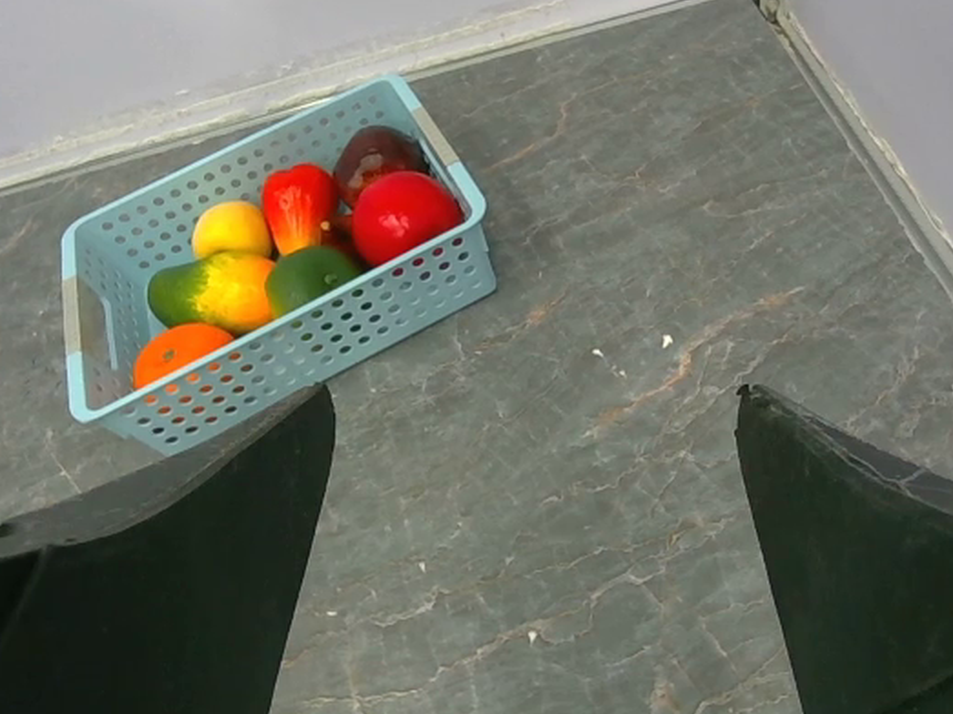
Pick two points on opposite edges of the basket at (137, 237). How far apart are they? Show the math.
Physical size ≈ 29.6 cm
Opposite edges: (66, 368), (463, 169)
Size in the image = √((463 − 66)² + (368 − 169)²) = 444 px
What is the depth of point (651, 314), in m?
0.500
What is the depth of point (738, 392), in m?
0.451
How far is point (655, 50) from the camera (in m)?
0.676
